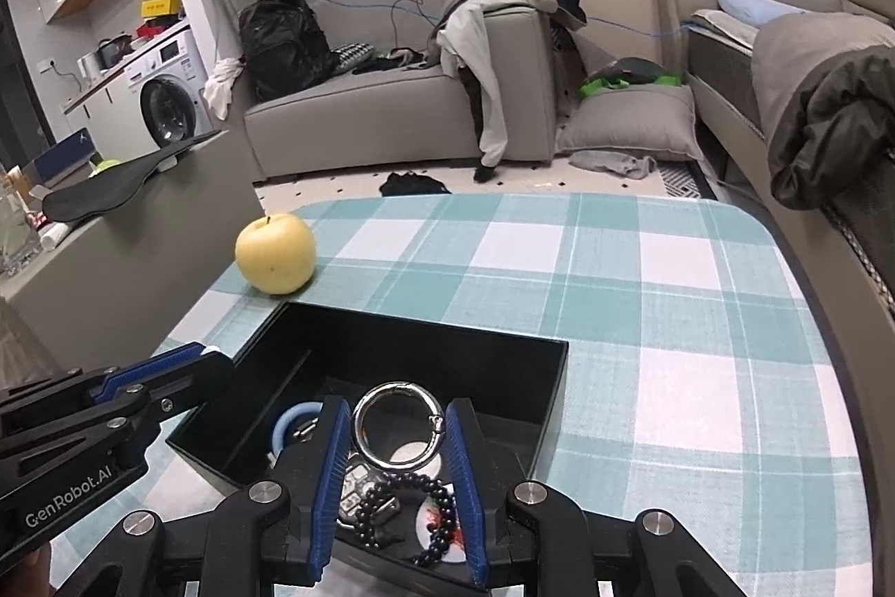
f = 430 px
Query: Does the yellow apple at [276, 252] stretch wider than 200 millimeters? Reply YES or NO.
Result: NO
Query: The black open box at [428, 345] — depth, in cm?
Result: Looking through the camera, the black open box at [428, 345] is about 23 centimeters away.
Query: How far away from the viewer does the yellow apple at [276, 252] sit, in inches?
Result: Looking through the camera, the yellow apple at [276, 252] is about 14 inches away.
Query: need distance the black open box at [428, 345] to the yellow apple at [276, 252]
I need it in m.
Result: Between the black open box at [428, 345] and the yellow apple at [276, 252], the distance is 0.19 meters.
